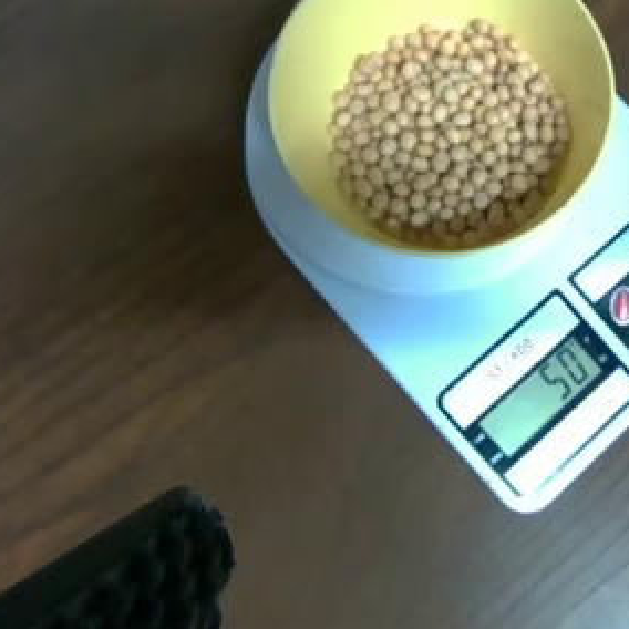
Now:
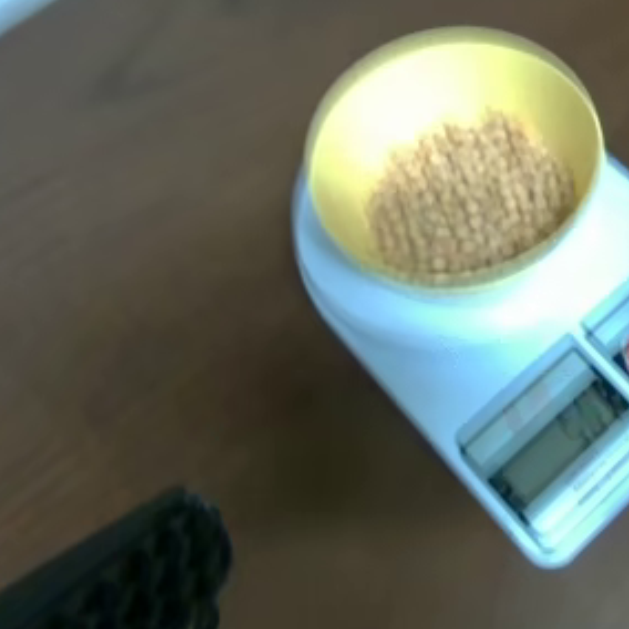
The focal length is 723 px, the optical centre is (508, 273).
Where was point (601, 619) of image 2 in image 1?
[571, 557]
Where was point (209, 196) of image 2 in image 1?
[131, 81]
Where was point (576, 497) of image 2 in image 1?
[553, 445]
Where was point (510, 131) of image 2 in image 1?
[496, 39]
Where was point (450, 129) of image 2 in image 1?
[426, 30]
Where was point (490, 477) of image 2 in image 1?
[467, 426]
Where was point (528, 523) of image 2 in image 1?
[504, 471]
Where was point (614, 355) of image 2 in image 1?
[597, 299]
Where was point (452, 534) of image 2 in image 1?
[425, 475]
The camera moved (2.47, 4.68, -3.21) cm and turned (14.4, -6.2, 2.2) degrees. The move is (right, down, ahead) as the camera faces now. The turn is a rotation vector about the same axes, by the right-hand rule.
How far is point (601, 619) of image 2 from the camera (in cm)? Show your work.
In image 1: (571, 557)
Lens distortion: small
Corrected for the turn = (571, 557) rotated by (-14.4, 6.2, -2.2) degrees = (684, 798)
Disparity in y = 798 - 619 = 179 px
Pixels from centre = 798 - 273 = 525 px
Depth = (focal length * move down - pixels from centre * move ahead) / disparity = (723 * 4.68 - 525 * (-3.21)) / 179 = (3383.64 - (-1685.25)) / 179 = 5068.89 / 179 = 28.3 cm
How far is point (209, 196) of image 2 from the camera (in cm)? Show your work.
In image 1: (131, 81)
Lens distortion: small
Corrected for the turn = (131, 81) rotated by (-14.4, 6.2, -2.2) degrees = (232, 284)
Disparity in y = 284 - 196 = 88 px
Pixels from centre = 284 - 273 = 11 px
Depth = (focal length * move down - pixels from centre * move ahead) / disparity = (723 * 4.68 - 11 * (-3.21)) / 88 = (3383.64 - (-35.31)) / 88 = 3418.95 / 88 = 38.9 cm
